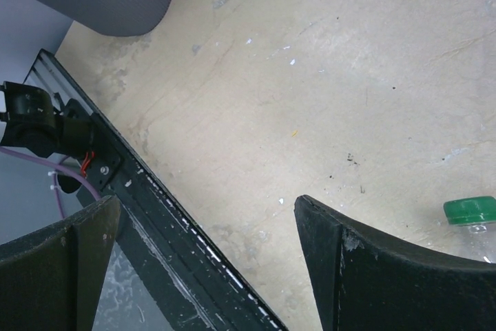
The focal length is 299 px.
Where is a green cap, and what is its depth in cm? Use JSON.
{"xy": [469, 210], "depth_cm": 21.6}
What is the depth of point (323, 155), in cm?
32.0
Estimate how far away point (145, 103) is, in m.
0.473
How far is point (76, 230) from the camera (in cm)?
10.2
